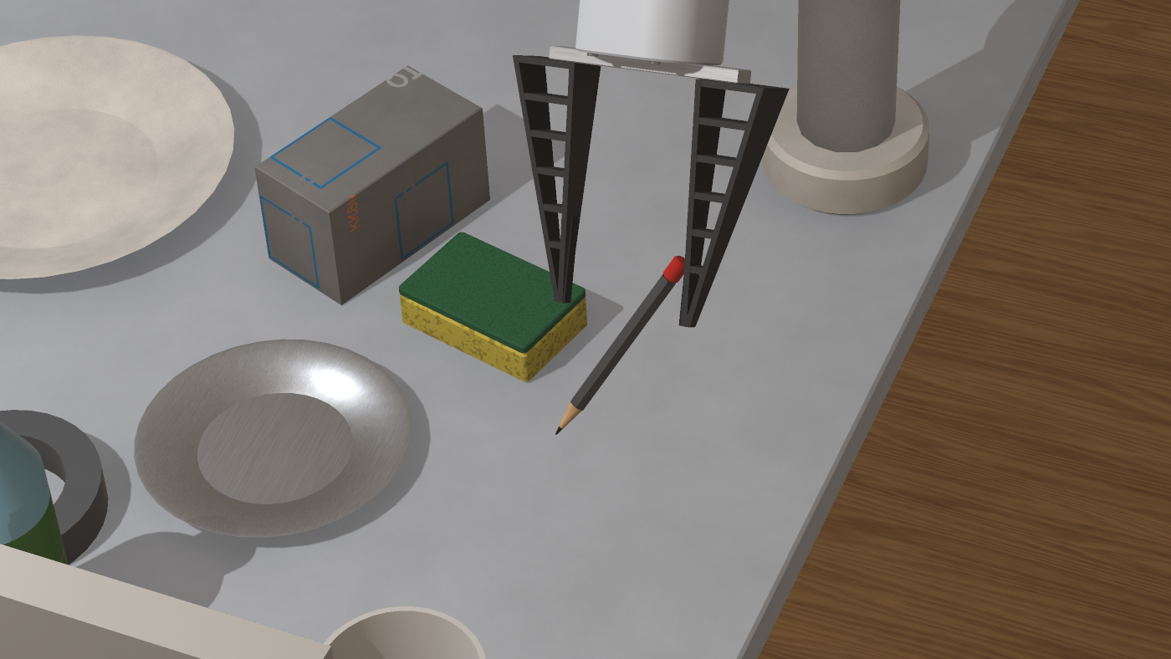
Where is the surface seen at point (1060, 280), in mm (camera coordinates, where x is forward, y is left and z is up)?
(2979, -494, 51)

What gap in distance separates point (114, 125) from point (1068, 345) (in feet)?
4.399

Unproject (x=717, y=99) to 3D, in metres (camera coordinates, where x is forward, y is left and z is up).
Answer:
(1.238, -0.057, 0.100)

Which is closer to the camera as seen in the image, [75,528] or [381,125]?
[75,528]

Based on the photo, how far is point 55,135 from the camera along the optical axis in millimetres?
1832

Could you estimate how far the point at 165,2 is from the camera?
193.8 centimetres

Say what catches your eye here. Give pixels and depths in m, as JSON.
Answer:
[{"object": "box", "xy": [373, 184], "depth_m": 1.677}, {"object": "plate", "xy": [273, 438], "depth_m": 1.624}]

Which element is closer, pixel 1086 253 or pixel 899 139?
pixel 899 139

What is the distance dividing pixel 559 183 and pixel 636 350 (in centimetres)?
16.0

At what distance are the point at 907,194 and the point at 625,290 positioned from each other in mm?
189

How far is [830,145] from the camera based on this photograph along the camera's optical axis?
1.739m

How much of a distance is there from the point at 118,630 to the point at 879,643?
5.767 ft

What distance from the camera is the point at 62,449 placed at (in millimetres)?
1597

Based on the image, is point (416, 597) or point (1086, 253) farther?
point (1086, 253)

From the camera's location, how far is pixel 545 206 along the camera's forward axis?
1.287m

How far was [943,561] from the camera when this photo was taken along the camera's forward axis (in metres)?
2.701

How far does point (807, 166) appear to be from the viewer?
1.733m

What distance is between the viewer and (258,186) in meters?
1.702
